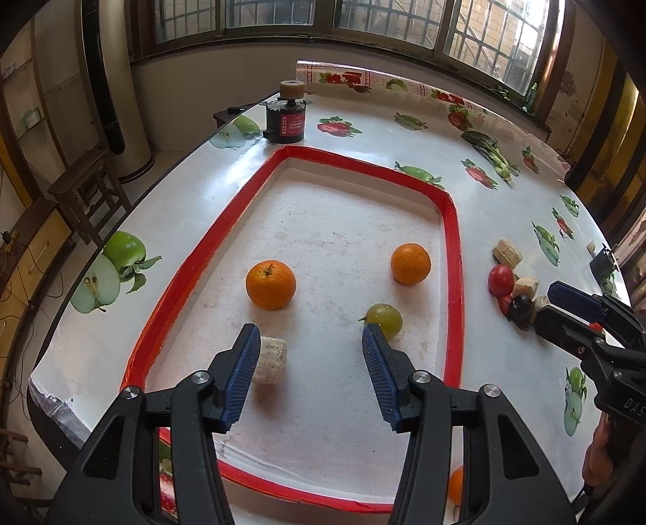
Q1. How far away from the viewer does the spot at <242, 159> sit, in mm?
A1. Roughly 294 mm from the viewpoint.

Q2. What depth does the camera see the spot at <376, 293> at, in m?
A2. Around 0.196 m.

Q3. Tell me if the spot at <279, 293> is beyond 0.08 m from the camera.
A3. yes

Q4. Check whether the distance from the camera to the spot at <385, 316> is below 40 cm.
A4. yes

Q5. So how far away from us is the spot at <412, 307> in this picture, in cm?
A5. It's roughly 19.0 cm from the lens.

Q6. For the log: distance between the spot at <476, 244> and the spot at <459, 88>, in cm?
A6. Looks like 120.3 cm.

